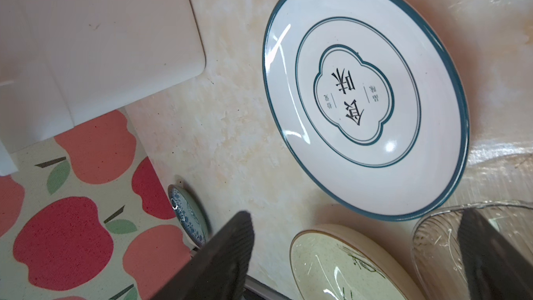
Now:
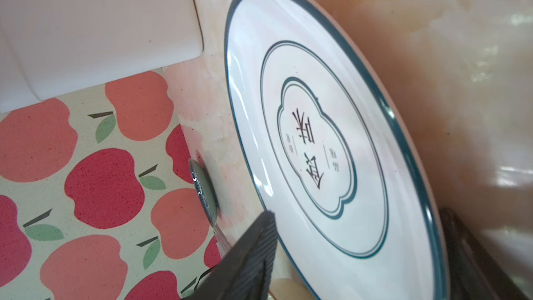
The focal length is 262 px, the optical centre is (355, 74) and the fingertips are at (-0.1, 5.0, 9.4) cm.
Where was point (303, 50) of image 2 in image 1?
[343, 18]
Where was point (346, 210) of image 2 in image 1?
[384, 129]
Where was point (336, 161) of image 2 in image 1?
[376, 93]
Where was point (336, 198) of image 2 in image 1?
[375, 124]
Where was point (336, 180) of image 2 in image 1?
[376, 109]
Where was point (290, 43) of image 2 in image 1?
[331, 19]
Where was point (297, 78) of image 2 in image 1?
[338, 44]
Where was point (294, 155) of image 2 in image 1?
[332, 109]
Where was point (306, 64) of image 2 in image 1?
[347, 30]
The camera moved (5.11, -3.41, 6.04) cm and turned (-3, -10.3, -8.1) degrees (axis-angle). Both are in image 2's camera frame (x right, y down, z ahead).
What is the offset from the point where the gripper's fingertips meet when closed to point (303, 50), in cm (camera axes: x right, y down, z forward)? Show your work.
Same point in image 1: (343, 18)
Lens distortion: small
Corrected for the turn = (343, 18) rotated by (3, 10.3, 8.1) degrees = (400, 5)
Disparity in x = 400 - 303 = 97 px
Pixels from centre = 400 - 355 = 45 px
Depth = (focal length * move right - pixels from centre * move ahead) / disparity = (262 * 5.11 - 45 * 6.04) / 97 = (1338.82 - 271.8) / 97 = 1067.02 / 97 = 11.0 cm
Right of the camera = (x - centre x) * depth / focal length = (303 - 355) * 11.0 / 262 = -2.2 cm
Down from the camera = (y - centre y) * depth / focal length = (50 - 74) * 11.0 / 262 = -1.0 cm
Offset = (right, down, depth) - fingertips = (-2.2, -1.0, 11.0) - (-0.1, 5.0, 9.4) = (-2.1, -6.0, 1.6) cm
Would the fingertips close on that exact spot? no
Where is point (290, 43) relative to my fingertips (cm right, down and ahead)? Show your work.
Same point in image 1: (331, 19)
Lens distortion: small
Corrected for the turn = (331, 19) rotated by (3, 10.3, 8.1) degrees = (387, 5)
Disparity in x = 387 - 290 = 97 px
Pixels from centre = 387 - 355 = 32 px
Depth = (focal length * move right - pixels from centre * move ahead) / disparity = (262 * 5.11 - 32 * 6.04) / 97 = (1338.82 - 193.28) / 97 = 1145.54 / 97 = 11.8 cm
Right of the camera = (x - centre x) * depth / focal length = (290 - 355) * 11.8 / 262 = -2.9 cm
Down from the camera = (y - centre y) * depth / focal length = (43 - 74) * 11.8 / 262 = -1.4 cm
Offset = (right, down, depth) - fingertips = (-2.9, -1.4, 11.8) - (-0.1, 5.0, 9.4) = (-2.8, -6.4, 2.4) cm
Would the fingertips close on that exact spot? no
